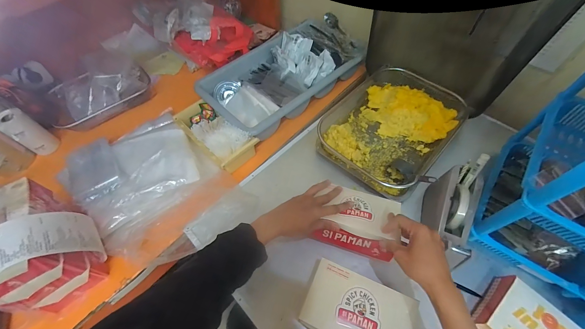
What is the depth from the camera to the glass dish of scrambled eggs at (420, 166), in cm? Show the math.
Edges: (422, 77), (352, 176)
True size across the line of sight ≈ 32.7 cm
Apparent size = √((422 − 352)² + (176 − 77)²) = 121 px
Focal length ≈ 250 px
Distance from the camera = focal length × true size / apparent size = 250 × 32.7 / 121 = 67.6 cm
